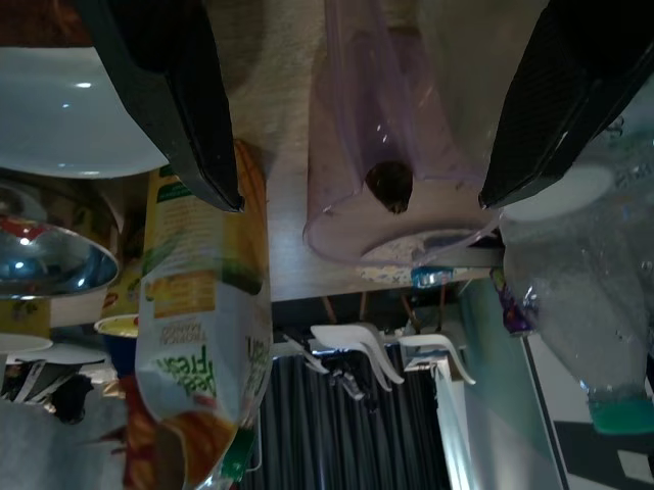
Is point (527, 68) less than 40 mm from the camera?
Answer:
no
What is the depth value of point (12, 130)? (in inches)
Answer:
About 8.3 in from the camera.
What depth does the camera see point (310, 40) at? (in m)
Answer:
Roughly 0.212 m.
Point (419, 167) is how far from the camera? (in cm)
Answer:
That's 16.4 cm.
